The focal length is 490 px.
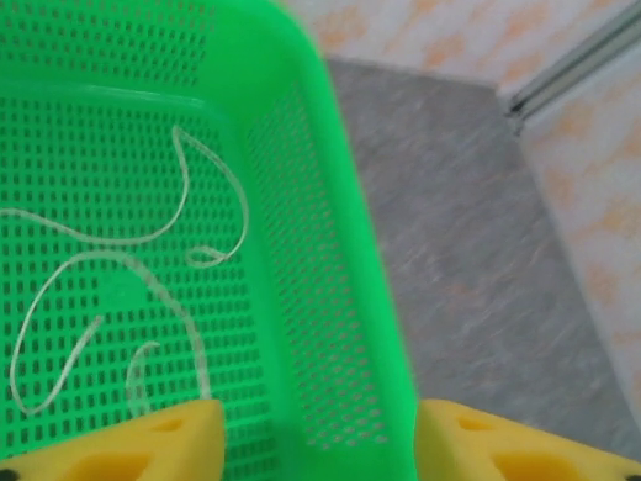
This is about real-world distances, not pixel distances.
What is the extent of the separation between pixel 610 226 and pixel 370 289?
0.480m

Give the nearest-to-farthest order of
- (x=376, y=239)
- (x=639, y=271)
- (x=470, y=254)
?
(x=376, y=239), (x=470, y=254), (x=639, y=271)

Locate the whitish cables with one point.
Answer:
[185, 174]

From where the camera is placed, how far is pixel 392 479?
258mm

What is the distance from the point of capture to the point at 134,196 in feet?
1.082

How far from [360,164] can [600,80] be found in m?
0.378

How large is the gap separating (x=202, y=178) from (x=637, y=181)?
0.526m

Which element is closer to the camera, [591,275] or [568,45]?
[568,45]

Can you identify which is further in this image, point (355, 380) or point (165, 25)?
point (165, 25)

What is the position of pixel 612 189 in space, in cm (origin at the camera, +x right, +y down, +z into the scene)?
(36.9, -6.5, 61.6)

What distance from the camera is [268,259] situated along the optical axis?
35.3 cm

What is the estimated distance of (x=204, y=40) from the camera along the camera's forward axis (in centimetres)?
34.8

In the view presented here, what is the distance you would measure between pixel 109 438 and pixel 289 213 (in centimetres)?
27.0

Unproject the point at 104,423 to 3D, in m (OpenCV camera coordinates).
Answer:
(-0.123, 0.104, 0.270)

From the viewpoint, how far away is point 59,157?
1.031 feet

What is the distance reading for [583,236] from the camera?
2.129 feet

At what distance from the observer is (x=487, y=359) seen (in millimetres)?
446

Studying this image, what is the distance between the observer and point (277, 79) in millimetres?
350
